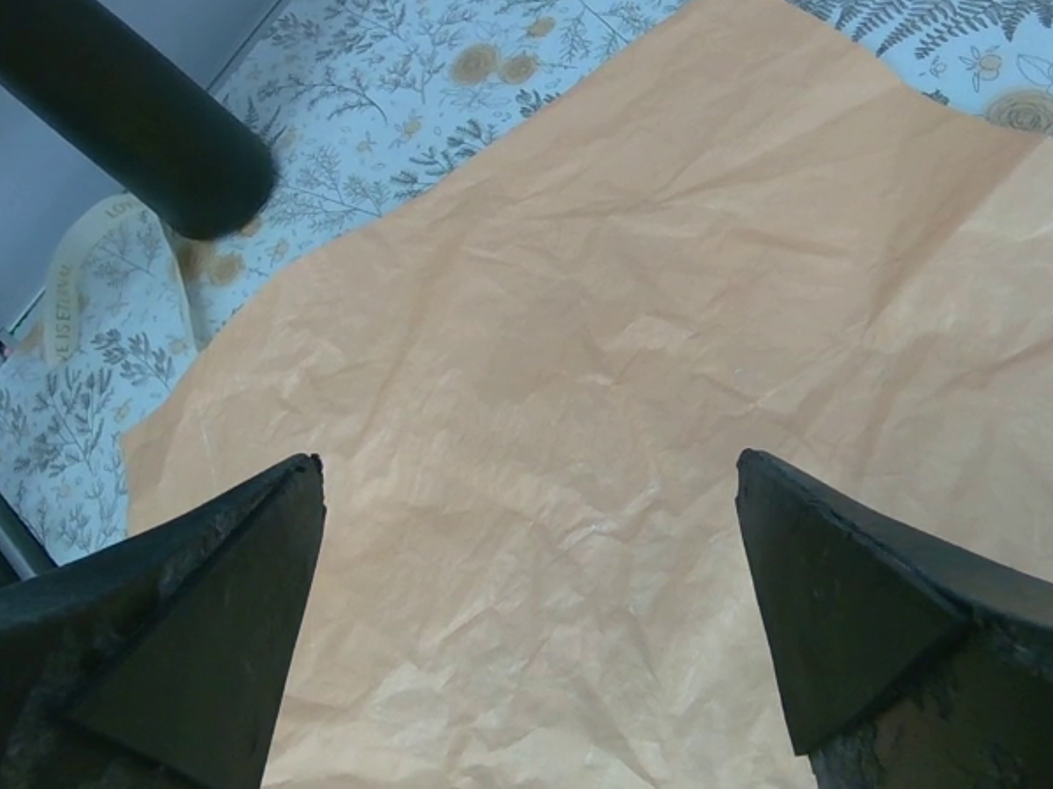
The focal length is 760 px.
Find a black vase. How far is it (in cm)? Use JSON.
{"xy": [36, 32], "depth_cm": 43.5}
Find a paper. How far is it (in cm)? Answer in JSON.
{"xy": [776, 262], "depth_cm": 40.8}
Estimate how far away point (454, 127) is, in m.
0.544
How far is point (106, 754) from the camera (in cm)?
7.4
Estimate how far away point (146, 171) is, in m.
0.521
